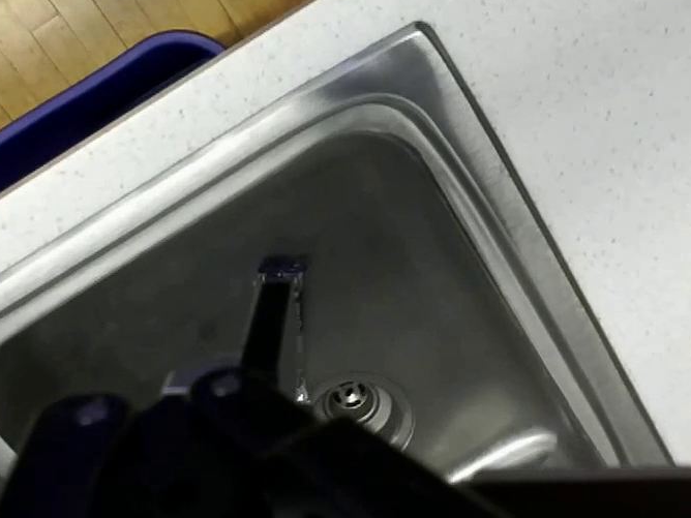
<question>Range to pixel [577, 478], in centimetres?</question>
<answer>9.6 cm, roughly.</answer>
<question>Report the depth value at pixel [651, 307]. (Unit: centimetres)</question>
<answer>Around 57.2 cm.</answer>
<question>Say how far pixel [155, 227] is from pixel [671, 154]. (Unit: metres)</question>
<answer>It comes to 0.361 m.</answer>
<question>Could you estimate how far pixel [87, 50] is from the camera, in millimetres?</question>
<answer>That's 1275 mm.</answer>
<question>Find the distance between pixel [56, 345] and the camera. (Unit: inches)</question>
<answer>That's 25.7 in.</answer>
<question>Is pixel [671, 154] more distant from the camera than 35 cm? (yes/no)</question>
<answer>Yes.</answer>
